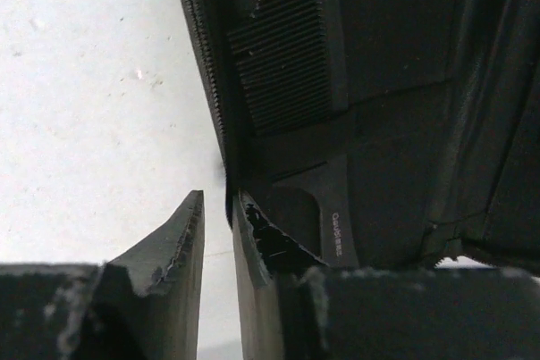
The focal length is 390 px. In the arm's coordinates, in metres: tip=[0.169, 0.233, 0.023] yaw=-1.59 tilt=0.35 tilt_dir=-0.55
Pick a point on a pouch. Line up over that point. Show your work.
Pouch: at (463, 115)
Spot straight below the gripper: (212, 176)
Error right in the image ≈ 0.100 m
Error up in the image ≈ 0.025 m
Image right, in the arm's axes = (cos(yaw), sin(yaw)) = (cos(-1.59), sin(-1.59)) = (-0.019, -1.000)
Image up, in the arm's axes = (-sin(yaw), cos(yaw)) = (1.000, -0.019)
Move = error right × image right + error up × image up = 0.100 × (-0.019, -1.000) + 0.025 × (1.000, -0.019) = (0.023, -0.100) m
Target = tip + move = (0.169, 0.233) + (0.023, -0.100) = (0.192, 0.133) m
Length of the move = √(0.023² + (-0.100)²) = 0.103 m
Lined up before moving (within 0.02 m)? 0.103 ≥ 0.02, so no
